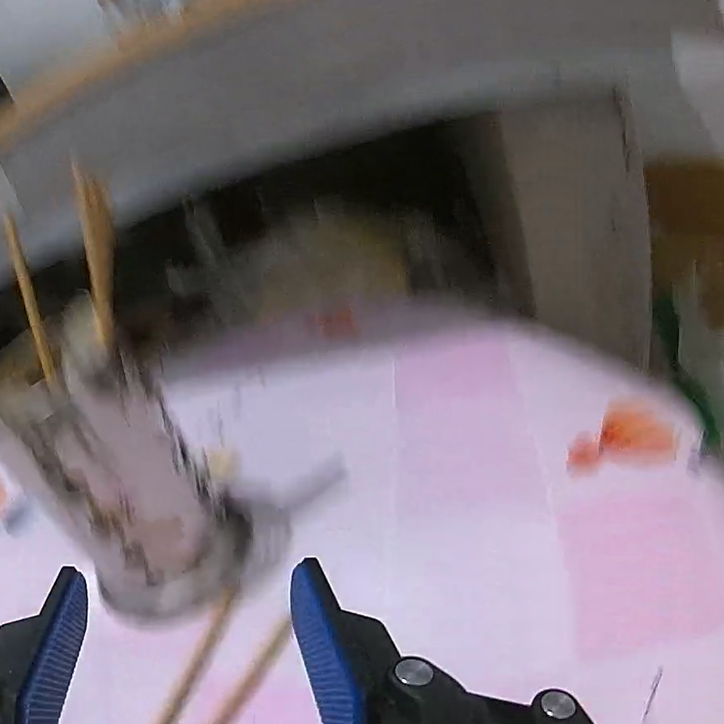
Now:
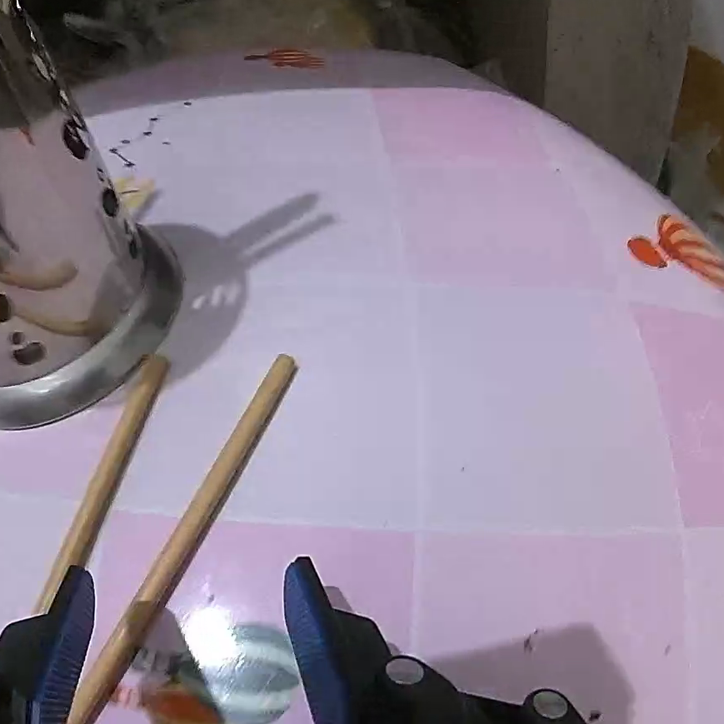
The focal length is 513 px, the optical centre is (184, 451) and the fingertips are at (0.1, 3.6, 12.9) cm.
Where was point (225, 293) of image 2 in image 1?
[278, 530]
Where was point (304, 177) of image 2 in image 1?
[339, 431]
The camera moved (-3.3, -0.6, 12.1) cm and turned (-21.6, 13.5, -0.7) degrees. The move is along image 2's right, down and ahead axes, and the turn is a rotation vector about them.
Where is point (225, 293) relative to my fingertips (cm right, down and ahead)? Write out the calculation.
Match in image 1: (278, 530)
Lens distortion: small
With the camera's turn undone = (278, 530) rotated by (21.6, -13.5, 0.7) degrees = (155, 334)
Parallax in x = 155 − 225 = -70 px
Pixels from centre = 155 − 184 = -29 px
Depth = (focal length × move right − pixels from centre × move ahead) / parallax = (513 × (-3.3) − (-29) × 12.1) / (-70) = (-1692.9 − (-350.9)) / (-70) = -1342 / (-70) = 19.2 cm
Right of the camera ≈ 1.6 cm
Down from the camera ≈ -6.1 cm
Offset = (right, down, depth) − fingertips = (1.6, -6.1, 19.2) − (0.1, 3.6, 12.9) = (1.5, -9.7, 6.3) cm
Between the fingers? no
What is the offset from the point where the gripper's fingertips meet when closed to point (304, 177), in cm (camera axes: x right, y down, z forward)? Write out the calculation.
Match in image 1: (339, 431)
Lens distortion: too large to triangulate
Depth ≈ 22.4 cm
Right of the camera ≈ 6.0 cm
Down from the camera ≈ -13.7 cm
Offset = (right, down, depth) − fingertips = (6.0, -13.7, 22.4) − (0.1, 3.6, 12.9) = (5.9, -17.3, 9.5) cm
Between the fingers? no
